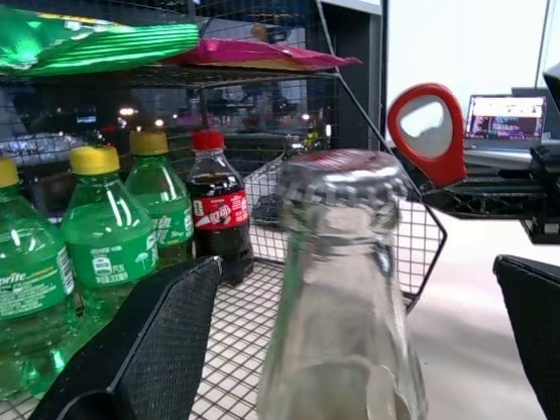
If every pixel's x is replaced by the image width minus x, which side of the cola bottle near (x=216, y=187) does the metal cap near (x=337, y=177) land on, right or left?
Left

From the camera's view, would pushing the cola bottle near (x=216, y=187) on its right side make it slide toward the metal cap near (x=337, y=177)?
No

